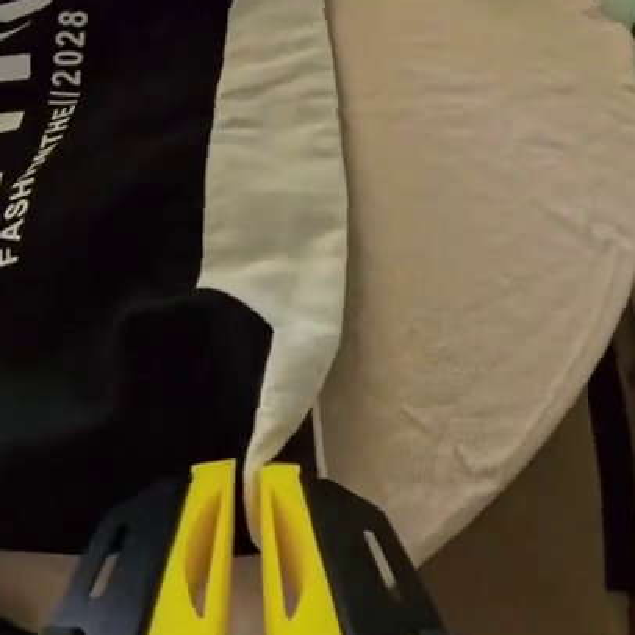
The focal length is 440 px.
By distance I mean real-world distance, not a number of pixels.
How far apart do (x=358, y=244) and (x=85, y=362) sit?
5.40 inches

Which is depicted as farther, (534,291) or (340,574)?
(534,291)

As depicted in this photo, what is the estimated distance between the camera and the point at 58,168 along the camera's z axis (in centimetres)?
20.7

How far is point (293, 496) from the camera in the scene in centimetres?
9.7

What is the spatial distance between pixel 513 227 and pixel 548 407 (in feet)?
0.308

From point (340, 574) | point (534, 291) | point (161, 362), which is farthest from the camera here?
point (534, 291)

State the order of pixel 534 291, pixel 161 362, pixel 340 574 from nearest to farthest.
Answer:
pixel 340 574 < pixel 161 362 < pixel 534 291

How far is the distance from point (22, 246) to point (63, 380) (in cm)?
7.7

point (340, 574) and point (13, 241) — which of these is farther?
point (13, 241)

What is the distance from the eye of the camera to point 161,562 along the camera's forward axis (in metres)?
0.071

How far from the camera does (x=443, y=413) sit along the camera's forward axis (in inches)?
7.52

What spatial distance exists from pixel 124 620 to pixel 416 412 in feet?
0.508

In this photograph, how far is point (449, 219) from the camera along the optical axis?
228 mm

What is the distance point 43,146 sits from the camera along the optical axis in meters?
0.217

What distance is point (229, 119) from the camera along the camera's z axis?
216 mm

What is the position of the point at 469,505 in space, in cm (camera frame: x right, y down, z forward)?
(7.1, 7.8, 17.8)

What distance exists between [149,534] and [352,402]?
0.124m

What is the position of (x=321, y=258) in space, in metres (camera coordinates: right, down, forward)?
(0.002, -0.024, 0.185)

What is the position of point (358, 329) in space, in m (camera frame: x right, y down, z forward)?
(0.019, 0.005, 0.203)

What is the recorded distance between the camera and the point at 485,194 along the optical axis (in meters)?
0.236

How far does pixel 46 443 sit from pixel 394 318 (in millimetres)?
161

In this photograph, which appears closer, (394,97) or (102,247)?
(102,247)

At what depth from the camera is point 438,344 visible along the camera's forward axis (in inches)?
7.97
